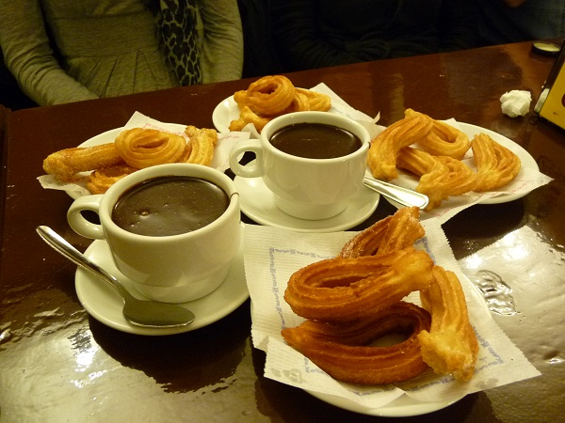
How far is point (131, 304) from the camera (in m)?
0.32
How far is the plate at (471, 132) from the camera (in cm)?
48.3
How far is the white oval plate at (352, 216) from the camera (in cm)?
43.6
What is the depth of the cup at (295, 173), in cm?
41.3
